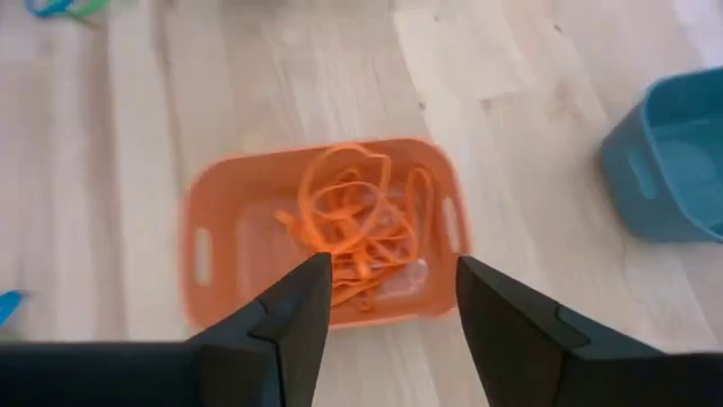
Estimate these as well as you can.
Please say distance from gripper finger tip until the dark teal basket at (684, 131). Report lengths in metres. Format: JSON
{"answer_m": 0.289}
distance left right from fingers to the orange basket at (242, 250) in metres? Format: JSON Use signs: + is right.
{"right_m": -0.093}
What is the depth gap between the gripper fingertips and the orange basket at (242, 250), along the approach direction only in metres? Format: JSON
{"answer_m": 0.128}
